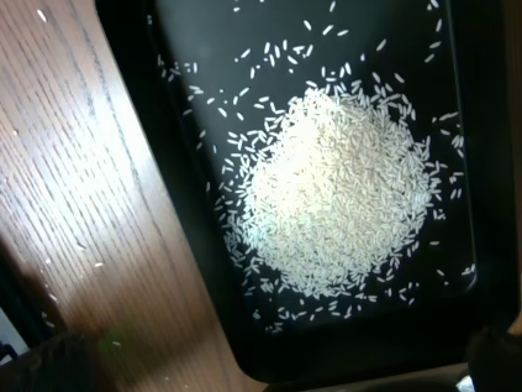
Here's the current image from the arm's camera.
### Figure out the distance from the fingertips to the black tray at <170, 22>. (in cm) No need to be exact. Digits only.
20

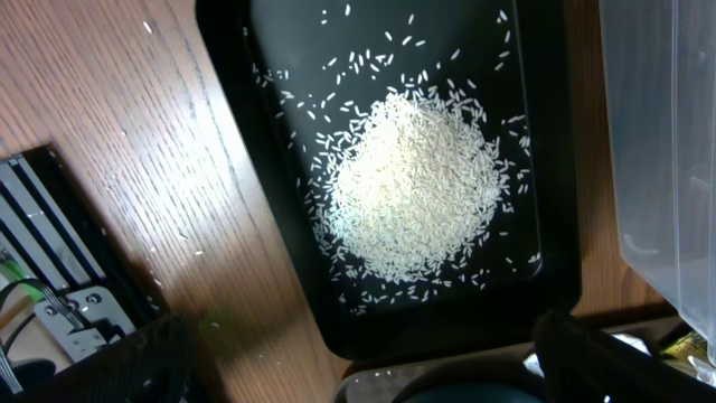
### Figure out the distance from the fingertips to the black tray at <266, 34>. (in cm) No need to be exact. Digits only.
20

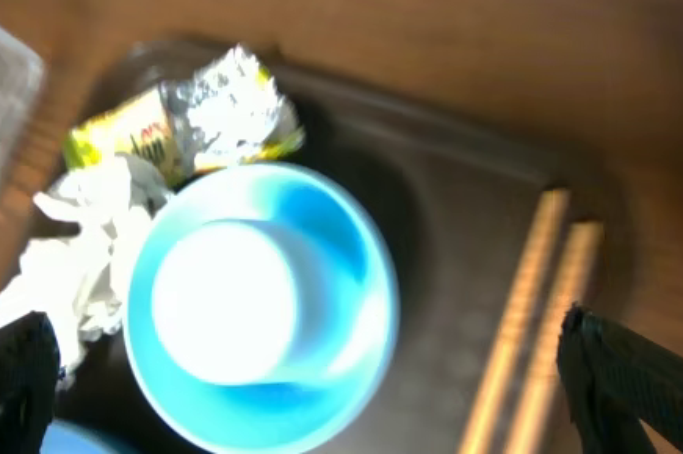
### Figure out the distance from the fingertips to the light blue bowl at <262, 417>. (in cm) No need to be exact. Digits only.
14

